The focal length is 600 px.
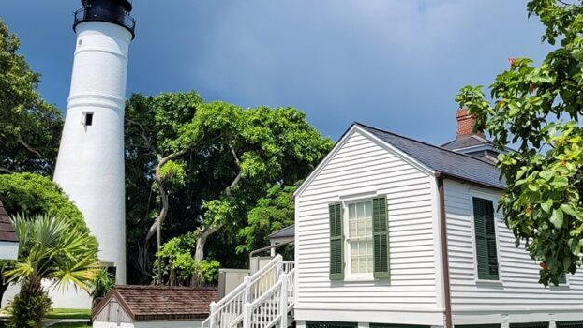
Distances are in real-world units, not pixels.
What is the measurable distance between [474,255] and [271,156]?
22.0 metres

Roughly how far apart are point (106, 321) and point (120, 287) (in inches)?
42.2

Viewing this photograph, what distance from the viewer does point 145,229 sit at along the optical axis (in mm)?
37529

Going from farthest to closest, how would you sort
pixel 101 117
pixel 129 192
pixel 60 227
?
pixel 129 192, pixel 101 117, pixel 60 227

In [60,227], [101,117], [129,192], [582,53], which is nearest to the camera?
[582,53]

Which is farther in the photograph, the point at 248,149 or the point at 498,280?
the point at 248,149

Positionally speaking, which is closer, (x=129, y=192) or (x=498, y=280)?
(x=498, y=280)

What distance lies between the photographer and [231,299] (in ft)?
47.1

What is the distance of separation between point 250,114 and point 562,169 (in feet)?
95.5

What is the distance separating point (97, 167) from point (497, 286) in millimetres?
22612

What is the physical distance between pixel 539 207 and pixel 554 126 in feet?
4.16

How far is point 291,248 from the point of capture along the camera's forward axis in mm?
27749

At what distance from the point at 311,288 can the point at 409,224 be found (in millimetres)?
3038

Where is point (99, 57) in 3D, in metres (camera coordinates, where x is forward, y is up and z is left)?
(30.87, 5.43, 9.77)

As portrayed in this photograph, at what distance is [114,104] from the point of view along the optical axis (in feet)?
103

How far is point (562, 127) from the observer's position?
6.43m

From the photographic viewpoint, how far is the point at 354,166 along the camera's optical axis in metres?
13.7

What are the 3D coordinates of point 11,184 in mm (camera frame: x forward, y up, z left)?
(24060, -793, 11044)

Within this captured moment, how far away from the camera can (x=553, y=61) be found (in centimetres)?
675

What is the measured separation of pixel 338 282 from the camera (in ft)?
43.8

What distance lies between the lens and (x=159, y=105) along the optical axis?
3681cm

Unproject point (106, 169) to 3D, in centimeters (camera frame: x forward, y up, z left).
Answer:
(3059, -26, 933)

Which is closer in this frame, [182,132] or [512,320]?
[512,320]
